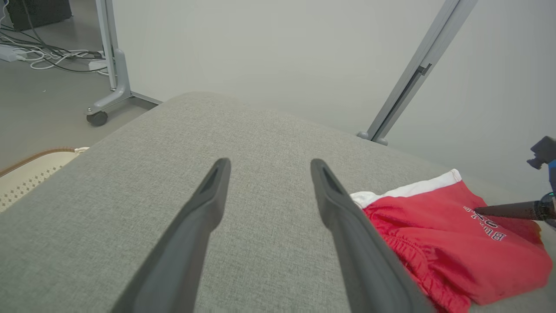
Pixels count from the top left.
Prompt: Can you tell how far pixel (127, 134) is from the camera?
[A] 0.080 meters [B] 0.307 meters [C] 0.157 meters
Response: B

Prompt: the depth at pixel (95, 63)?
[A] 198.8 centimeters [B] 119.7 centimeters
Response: B

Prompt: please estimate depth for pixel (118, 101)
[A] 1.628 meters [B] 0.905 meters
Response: B

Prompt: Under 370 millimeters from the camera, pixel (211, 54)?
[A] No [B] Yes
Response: A

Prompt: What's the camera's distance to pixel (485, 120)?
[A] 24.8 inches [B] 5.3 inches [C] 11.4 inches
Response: A

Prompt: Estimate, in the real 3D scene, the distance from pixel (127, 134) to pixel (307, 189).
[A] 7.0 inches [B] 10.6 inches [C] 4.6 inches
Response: B

